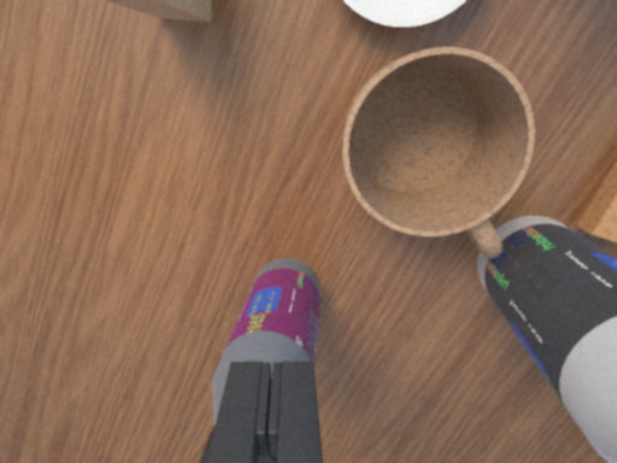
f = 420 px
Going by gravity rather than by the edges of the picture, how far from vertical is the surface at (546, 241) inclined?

0 deg

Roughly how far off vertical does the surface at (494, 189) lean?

0 deg

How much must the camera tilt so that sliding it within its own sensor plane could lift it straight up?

69 deg

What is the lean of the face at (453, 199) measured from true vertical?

2 deg

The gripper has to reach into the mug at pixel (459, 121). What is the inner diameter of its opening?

3 inches

